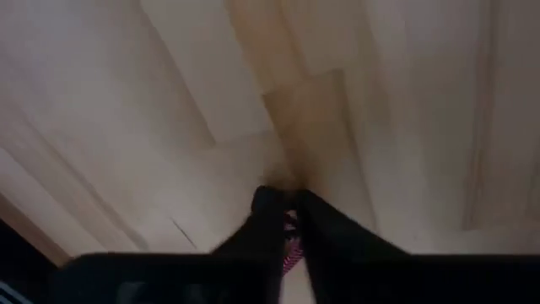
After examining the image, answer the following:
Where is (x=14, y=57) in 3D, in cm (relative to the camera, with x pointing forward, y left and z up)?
(8.5, 8.0, 3.1)

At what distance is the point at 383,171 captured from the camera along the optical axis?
0.089 m

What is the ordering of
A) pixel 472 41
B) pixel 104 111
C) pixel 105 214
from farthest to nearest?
pixel 105 214
pixel 104 111
pixel 472 41

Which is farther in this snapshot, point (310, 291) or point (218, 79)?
point (310, 291)

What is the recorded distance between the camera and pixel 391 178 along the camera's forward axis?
0.090 metres

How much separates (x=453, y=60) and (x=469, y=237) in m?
0.066

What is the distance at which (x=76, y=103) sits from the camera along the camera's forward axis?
90mm

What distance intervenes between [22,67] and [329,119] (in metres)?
0.098

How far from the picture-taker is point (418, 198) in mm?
93

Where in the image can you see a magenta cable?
[294, 251]

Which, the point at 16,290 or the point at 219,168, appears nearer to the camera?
the point at 219,168

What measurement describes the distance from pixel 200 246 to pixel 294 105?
0.076 meters

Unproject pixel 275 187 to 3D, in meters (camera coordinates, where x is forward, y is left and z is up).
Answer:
(0.098, -0.001, -0.011)

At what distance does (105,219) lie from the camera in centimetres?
11.7

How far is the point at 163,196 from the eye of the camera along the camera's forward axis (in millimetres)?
106

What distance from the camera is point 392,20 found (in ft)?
0.222

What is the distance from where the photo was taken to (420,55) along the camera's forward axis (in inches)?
2.78

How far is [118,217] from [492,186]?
0.461 feet
